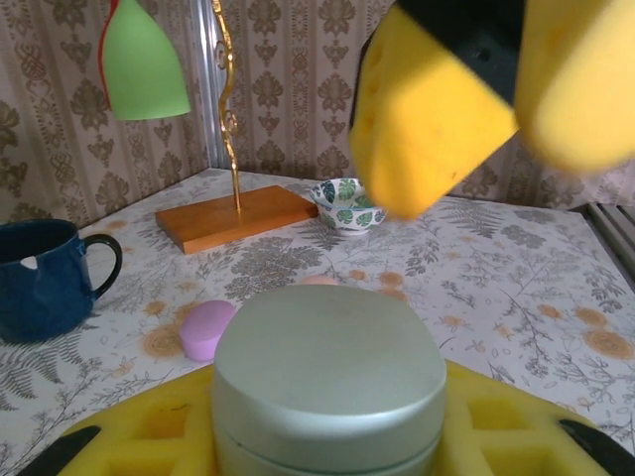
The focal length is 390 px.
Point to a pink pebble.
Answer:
(207,329)

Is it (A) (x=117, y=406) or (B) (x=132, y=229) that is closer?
(A) (x=117, y=406)

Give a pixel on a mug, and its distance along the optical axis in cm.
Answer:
(45, 278), 32.0 cm

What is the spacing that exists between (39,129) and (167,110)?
0.713 feet

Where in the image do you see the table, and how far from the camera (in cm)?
(516,288), 42.9 cm

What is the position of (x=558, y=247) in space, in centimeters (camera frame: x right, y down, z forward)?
(32.1, 1.2, 51.9)

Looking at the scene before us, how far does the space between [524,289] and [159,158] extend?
2.059 feet

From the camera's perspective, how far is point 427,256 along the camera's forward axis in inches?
19.39

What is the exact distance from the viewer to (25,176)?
486 millimetres

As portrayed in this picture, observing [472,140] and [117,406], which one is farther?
[472,140]

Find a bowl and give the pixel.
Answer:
[347,204]

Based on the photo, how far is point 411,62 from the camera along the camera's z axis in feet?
0.367

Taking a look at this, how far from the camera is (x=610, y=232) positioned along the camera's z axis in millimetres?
558

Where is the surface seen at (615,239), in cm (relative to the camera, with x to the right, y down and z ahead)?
(41.6, 0.1, 53.9)

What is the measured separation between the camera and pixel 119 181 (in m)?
0.628

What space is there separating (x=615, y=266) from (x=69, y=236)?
24.25 inches

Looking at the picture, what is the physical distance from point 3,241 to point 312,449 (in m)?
0.428

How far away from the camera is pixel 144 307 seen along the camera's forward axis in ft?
1.279

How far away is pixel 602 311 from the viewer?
15.41 inches

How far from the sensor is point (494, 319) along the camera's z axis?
0.380 meters
